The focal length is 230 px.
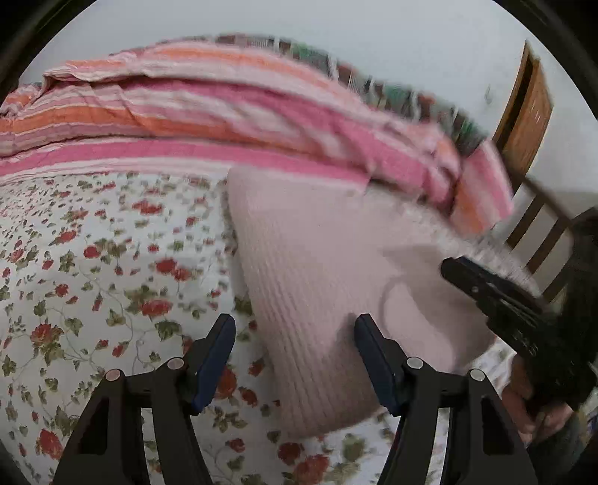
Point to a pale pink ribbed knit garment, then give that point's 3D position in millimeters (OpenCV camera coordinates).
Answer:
(318, 284), at (14, 15, 141)

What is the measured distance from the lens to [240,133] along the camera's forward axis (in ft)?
1.149

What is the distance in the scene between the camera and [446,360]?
0.378ft

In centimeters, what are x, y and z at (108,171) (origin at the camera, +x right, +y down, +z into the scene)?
(-27.6, -13.1, 23.7)

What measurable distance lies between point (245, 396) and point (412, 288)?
0.142 metres

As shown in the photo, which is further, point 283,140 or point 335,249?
point 283,140

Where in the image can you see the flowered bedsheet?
[93,284]

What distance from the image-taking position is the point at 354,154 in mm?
419

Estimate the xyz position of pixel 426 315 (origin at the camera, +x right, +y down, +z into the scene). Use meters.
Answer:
(0.094, 0.040, 0.142)

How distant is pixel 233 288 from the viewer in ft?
0.558

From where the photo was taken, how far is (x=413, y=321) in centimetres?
13.5

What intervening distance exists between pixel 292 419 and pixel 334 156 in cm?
44.7

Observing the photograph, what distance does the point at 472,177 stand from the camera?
46.9 cm

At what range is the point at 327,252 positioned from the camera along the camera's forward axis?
172 millimetres

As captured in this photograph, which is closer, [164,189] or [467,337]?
[467,337]

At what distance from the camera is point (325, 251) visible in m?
0.173

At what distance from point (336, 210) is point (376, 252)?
75mm

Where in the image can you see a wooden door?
(527, 108)

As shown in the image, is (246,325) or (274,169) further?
(274,169)

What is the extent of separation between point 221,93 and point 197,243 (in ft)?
0.920
